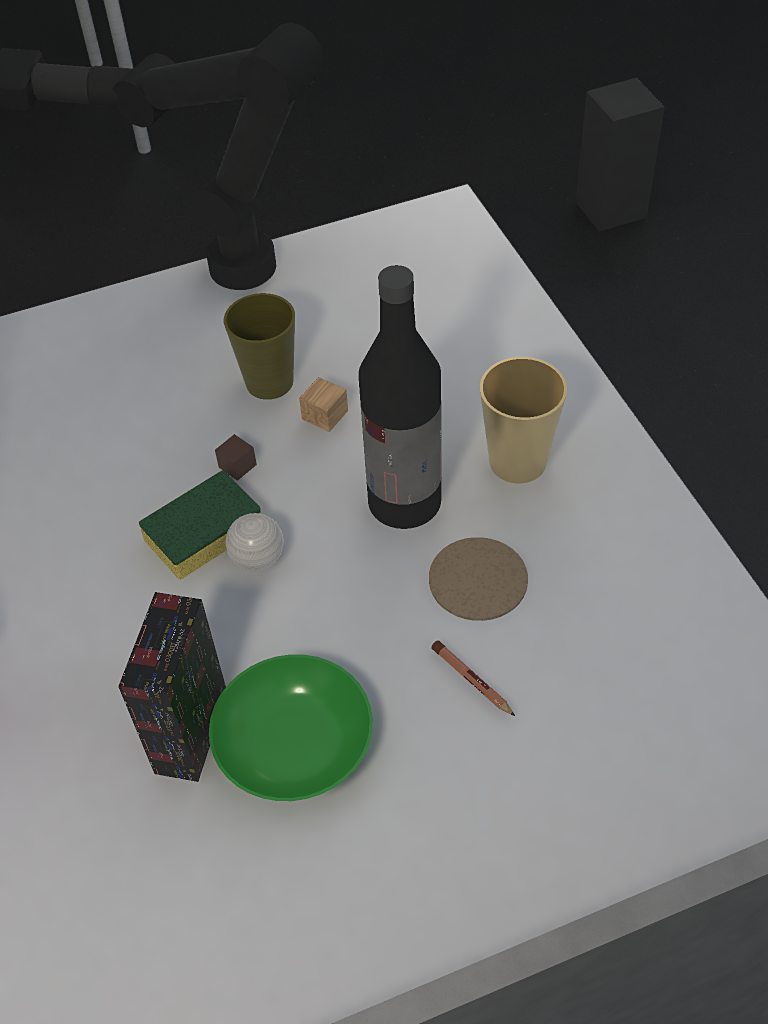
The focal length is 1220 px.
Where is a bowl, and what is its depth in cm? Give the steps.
Pixel: (290, 727)
Endpoints: (209, 727), (372, 727)
Span in the image = 372 - 209 = 163 px
Real span ≈ 14.4 cm
Distance = focal length * real span / span in the image = 1220 * 14.4 / 163 = 107.8 cm
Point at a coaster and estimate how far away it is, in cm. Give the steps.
Pixel: (478, 579)
Endpoints: (429, 579), (527, 579)
Span in the image = 527 - 429 = 98 px
Real span ≈ 9.6 cm
Distance = focal length * real span / span in the image = 1220 * 9.6 / 98 = 119.5 cm
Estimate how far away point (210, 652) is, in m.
1.061
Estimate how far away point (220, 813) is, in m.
1.062
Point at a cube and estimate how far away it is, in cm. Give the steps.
Pixel: (323, 404)
Endpoints: (302, 394), (344, 413)
Span in the image = sqrt((344 - 302)^2 + (413 - 394)^2) = 46 px
Real span ≈ 5.1 cm
Distance = focal length * real span / span in the image = 1220 * 5.1 / 46 = 135.3 cm
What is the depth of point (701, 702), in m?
1.111
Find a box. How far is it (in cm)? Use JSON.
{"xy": [173, 685], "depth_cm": 97.1}
